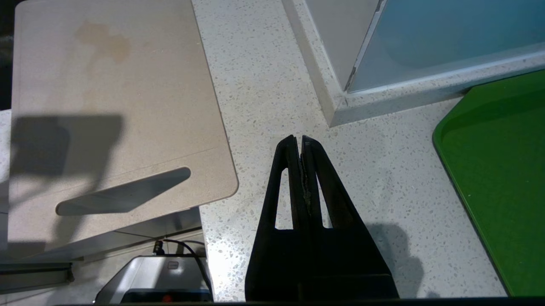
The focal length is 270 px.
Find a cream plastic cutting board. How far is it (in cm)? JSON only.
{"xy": [116, 120], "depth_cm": 34.4}
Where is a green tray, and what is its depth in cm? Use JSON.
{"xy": [489, 134], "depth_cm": 32.6}
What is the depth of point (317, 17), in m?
0.317
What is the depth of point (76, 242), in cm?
29.6
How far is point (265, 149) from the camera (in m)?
0.329
